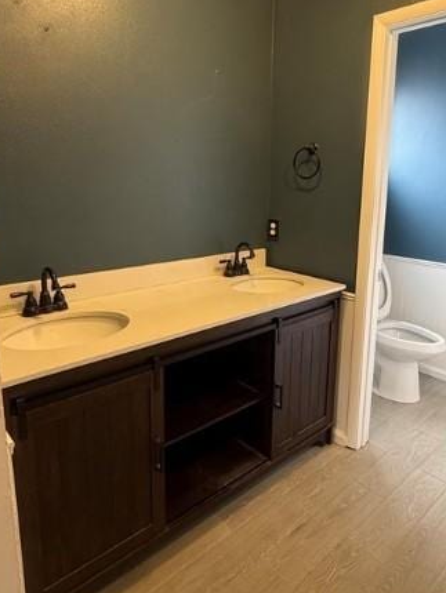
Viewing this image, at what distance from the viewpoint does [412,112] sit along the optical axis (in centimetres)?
282

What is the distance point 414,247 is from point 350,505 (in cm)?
188

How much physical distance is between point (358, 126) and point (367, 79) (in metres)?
0.21

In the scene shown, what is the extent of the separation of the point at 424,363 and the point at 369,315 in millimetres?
1292

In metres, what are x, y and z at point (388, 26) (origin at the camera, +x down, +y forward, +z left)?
(-1.19, 1.66, -0.73)

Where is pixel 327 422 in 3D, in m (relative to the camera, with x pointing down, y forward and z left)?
(0.64, 2.24, -0.56)

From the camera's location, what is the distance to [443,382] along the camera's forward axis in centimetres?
294

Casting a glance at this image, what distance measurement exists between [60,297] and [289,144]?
4.63ft

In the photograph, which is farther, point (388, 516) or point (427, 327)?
point (427, 327)

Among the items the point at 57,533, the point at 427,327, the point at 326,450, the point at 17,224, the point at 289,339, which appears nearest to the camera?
the point at 57,533

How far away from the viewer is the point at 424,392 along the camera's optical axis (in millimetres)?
2809

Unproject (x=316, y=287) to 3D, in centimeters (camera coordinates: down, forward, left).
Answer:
(-6, 203, -47)

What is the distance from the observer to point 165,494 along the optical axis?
164 cm

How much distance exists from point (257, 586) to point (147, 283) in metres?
1.25

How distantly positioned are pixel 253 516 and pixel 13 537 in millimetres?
1131

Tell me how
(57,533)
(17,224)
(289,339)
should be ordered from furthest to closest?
(289,339)
(17,224)
(57,533)

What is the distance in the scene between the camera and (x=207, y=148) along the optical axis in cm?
205

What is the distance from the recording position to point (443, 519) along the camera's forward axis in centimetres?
181

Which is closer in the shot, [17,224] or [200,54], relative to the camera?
[17,224]

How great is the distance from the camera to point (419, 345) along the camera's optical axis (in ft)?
8.19

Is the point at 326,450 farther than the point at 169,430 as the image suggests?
Yes

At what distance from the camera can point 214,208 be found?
2.17 meters

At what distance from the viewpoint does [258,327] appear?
174cm
